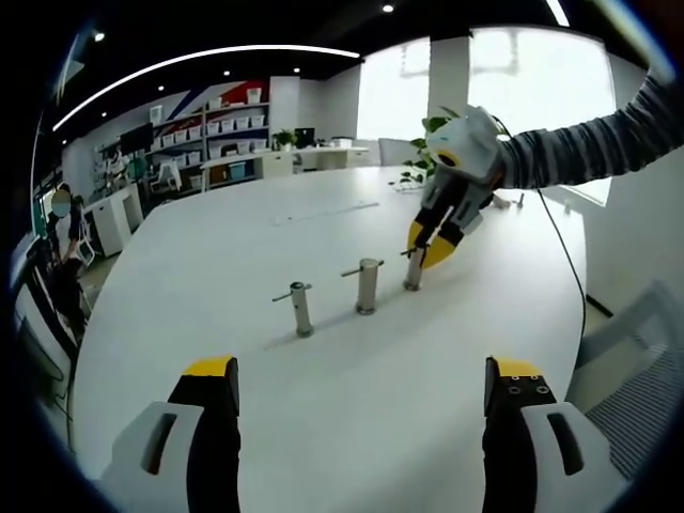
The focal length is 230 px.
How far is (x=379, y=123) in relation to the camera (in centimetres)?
344.8

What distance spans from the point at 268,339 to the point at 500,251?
0.454 metres

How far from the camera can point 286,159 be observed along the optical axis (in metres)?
2.535

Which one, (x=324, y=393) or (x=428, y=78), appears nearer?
(x=324, y=393)

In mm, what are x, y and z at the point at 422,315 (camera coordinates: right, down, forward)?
(79, 63, 256)

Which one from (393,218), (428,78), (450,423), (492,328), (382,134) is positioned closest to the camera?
(450,423)

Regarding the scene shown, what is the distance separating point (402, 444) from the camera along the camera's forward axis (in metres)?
0.131

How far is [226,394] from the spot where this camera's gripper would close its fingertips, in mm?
74

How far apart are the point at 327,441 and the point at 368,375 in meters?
0.074

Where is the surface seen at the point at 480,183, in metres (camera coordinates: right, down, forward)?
(0.142, -0.091, 0.221)

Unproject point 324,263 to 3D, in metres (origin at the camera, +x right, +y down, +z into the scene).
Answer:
(-0.049, 0.002, 0.347)

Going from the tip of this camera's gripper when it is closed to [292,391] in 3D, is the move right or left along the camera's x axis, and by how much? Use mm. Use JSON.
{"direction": "left", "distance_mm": 59}

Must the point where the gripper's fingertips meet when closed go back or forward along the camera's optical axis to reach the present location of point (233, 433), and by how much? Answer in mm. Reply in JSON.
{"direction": "back", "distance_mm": 61}

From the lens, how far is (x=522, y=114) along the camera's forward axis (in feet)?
5.082

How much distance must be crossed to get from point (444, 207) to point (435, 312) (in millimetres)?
131

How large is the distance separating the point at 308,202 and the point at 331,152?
3.144m

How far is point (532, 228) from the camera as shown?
581 millimetres

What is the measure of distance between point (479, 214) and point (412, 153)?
167.2cm

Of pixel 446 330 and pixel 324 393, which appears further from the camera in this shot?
pixel 446 330

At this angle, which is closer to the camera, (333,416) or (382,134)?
(333,416)

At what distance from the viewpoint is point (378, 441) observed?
133 mm

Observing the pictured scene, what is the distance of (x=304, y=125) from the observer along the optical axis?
460.5 cm

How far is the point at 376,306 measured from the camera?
270mm

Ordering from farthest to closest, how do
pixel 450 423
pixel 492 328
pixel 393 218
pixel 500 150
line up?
pixel 393 218, pixel 492 328, pixel 500 150, pixel 450 423

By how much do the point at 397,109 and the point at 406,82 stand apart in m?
0.514

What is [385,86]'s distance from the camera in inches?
119.82

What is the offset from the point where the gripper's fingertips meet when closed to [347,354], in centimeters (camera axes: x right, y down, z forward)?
(-1.2, 3.1, 9.4)
